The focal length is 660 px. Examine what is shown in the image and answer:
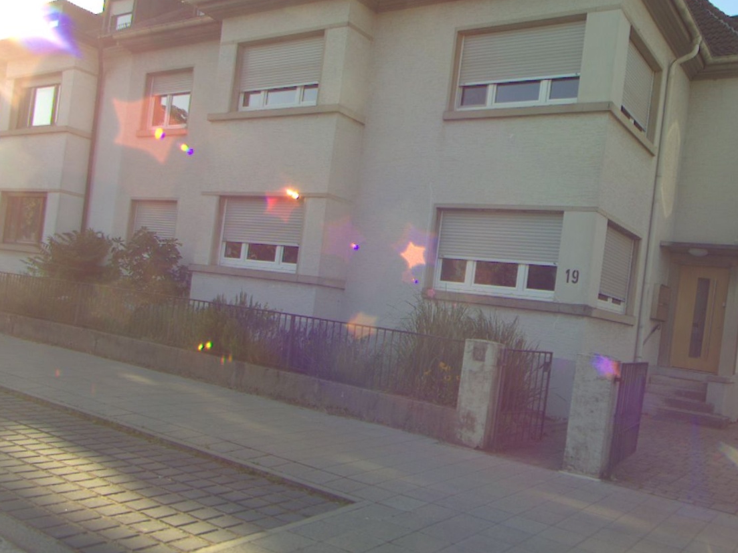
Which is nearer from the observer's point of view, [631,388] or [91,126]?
[631,388]

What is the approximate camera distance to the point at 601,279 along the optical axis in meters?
10.1

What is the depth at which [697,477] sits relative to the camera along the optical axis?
6.92 metres

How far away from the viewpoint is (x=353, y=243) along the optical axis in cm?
1277

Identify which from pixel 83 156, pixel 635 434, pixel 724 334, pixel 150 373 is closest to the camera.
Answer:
pixel 635 434

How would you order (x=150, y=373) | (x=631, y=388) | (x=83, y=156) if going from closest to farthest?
1. (x=631, y=388)
2. (x=150, y=373)
3. (x=83, y=156)

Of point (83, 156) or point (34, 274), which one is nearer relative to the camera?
point (34, 274)

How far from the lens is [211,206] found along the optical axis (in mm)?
14389

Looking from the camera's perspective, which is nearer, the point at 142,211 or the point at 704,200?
the point at 704,200

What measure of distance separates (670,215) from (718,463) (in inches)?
246

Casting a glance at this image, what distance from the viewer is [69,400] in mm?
8263

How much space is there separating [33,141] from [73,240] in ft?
9.71

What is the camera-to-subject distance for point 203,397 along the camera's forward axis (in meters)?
9.19

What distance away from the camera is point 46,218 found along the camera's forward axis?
18.5m

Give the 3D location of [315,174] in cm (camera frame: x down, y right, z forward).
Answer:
(-179, -92, 1256)

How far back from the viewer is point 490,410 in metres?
7.21

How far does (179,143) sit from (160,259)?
10.7 ft

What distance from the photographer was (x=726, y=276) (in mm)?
12421

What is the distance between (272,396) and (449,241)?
412cm

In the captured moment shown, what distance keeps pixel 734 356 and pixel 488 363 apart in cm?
746

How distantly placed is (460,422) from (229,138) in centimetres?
894

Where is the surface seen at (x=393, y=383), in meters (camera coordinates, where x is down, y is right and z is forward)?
(1.46, 0.36, 9.36)

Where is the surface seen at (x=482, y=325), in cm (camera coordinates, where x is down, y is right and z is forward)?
(62, 152, 870)
